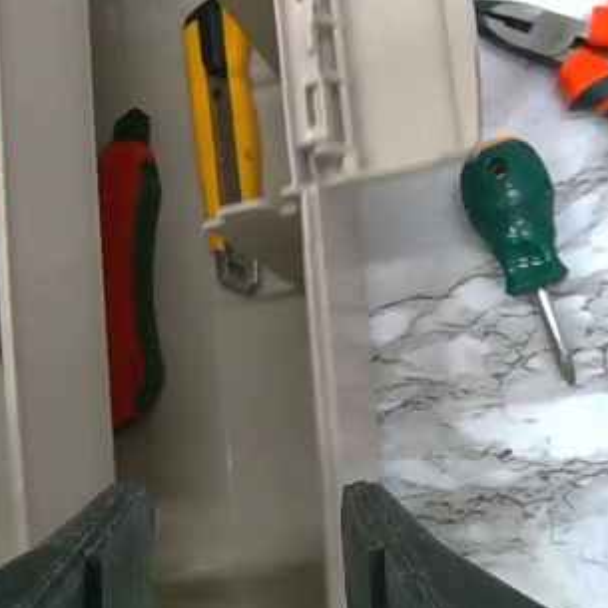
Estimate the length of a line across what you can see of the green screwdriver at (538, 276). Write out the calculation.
Real size: about 9.5 cm
Opposite edges: (488, 142), (576, 376)
Size in the image = sqrt((576 - 488)^2 + (376 - 142)^2) = 250 px
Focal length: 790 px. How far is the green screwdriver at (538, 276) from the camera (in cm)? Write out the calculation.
Depth = focal length * real size / size in the image = 790 * 9.5 / 250 = 30.0 cm
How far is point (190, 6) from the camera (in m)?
0.379
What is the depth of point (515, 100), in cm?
32.6
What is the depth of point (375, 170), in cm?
24.5
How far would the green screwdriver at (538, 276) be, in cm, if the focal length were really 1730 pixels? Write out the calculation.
Depth = focal length * real size / size in the image = 1730 * 9.5 / 250 = 65.7 cm
